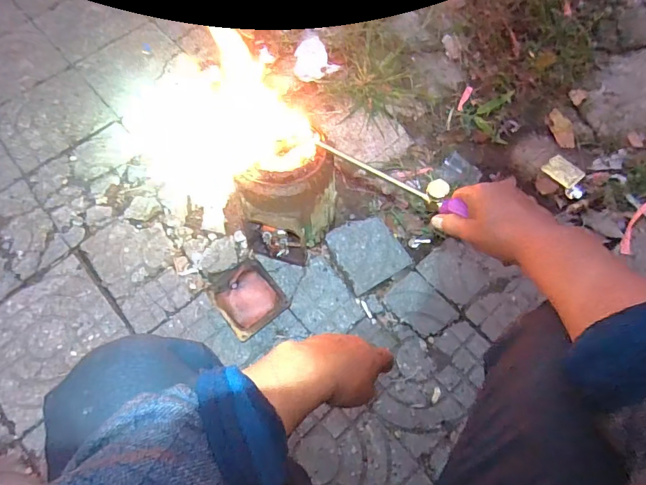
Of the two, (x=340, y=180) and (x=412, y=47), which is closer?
(x=340, y=180)

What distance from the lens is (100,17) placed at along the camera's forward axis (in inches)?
46.33

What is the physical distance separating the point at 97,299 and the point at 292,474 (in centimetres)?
50.2

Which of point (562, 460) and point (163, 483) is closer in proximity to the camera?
point (163, 483)

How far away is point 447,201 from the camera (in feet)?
1.664

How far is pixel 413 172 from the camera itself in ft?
3.084

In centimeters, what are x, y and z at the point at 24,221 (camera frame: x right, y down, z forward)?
(-64.1, -4.4, 90.1)

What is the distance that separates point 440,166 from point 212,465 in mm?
811

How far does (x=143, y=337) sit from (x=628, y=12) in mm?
1359

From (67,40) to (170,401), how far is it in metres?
1.228

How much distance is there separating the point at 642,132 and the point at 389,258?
0.695m

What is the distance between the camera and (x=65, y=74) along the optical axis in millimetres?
1098

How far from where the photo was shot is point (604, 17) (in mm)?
1076

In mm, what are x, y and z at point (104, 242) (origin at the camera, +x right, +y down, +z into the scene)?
(-447, 1, 861)

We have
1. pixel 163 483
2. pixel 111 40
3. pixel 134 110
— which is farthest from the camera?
pixel 111 40

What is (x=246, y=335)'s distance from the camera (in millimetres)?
761

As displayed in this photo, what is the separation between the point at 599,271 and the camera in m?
0.360

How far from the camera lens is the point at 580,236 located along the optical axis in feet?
1.271

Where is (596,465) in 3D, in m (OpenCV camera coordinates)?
(0.212, 0.173, 0.325)

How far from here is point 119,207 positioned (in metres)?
0.894

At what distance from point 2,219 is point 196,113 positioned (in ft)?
1.583

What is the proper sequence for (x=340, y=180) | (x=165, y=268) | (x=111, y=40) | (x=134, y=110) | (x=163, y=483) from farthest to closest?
(x=111, y=40) → (x=134, y=110) → (x=340, y=180) → (x=165, y=268) → (x=163, y=483)

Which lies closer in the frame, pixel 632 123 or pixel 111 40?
pixel 632 123
